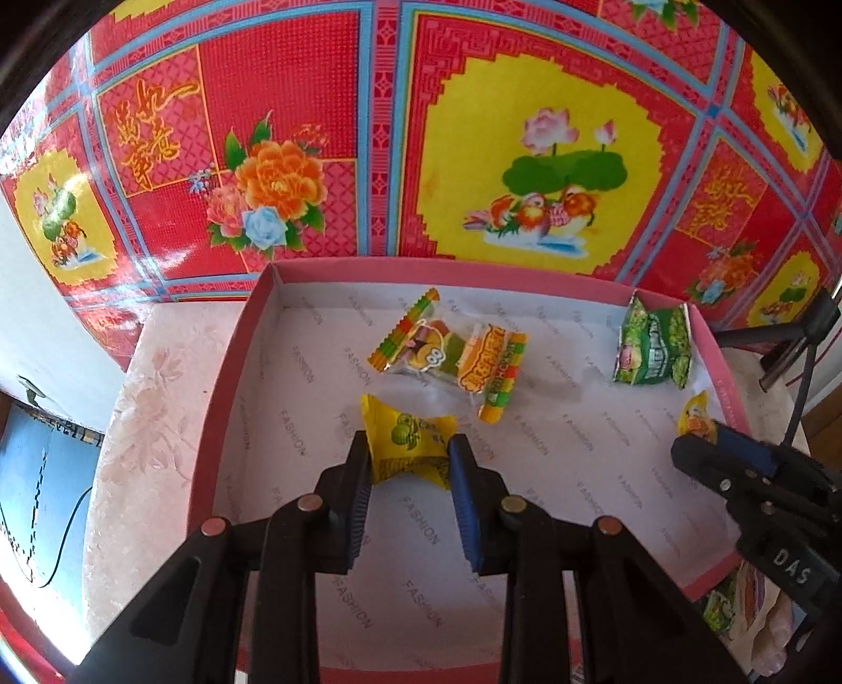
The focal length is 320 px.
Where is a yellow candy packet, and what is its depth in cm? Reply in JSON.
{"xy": [408, 442], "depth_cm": 11.0}
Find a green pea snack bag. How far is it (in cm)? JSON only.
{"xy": [653, 348], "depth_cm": 14.1}
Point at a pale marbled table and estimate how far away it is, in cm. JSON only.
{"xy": [148, 421], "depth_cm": 12.3}
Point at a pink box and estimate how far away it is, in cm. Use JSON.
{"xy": [231, 378], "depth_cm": 11.6}
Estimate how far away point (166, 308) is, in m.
0.166
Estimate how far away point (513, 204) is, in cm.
12.7
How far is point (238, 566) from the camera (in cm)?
6.1
